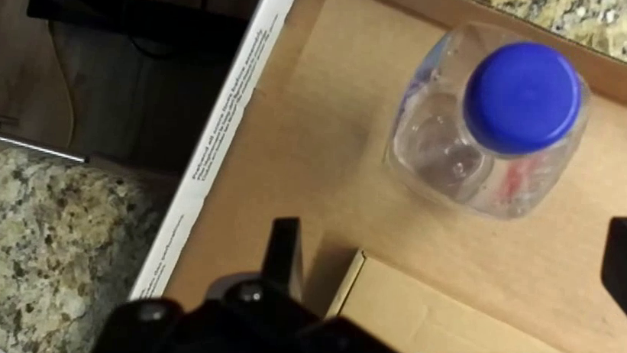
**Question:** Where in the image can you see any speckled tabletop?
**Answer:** (x=51, y=247)

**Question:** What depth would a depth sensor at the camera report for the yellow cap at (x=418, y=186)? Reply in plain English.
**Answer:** No yellow cap in view, so I can't say.

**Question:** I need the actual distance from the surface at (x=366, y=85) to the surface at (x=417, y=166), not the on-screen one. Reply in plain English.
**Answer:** Straight-line distance, the surface at (x=366, y=85) to the surface at (x=417, y=166): 14.0 centimetres.

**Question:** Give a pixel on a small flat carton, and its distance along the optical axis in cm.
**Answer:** (x=441, y=309), 29.7 centimetres

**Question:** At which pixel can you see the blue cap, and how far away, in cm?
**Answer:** (x=524, y=98), 14.5 centimetres

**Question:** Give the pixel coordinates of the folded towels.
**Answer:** I can't find the folded towels in this picture.

